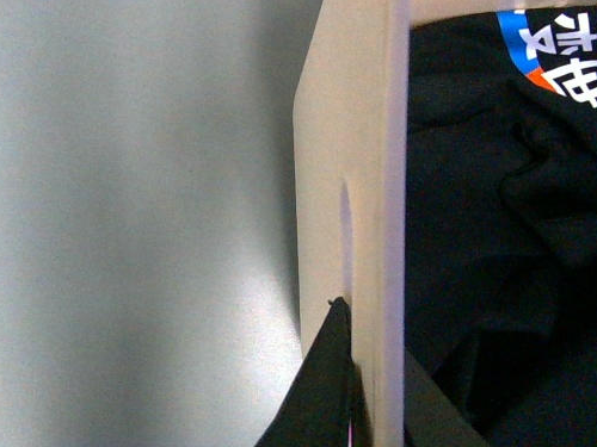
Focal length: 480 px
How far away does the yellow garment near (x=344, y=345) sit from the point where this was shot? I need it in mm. The camera can't see the yellow garment from here.
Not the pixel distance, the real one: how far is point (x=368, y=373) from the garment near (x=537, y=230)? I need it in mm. 204 millimeters
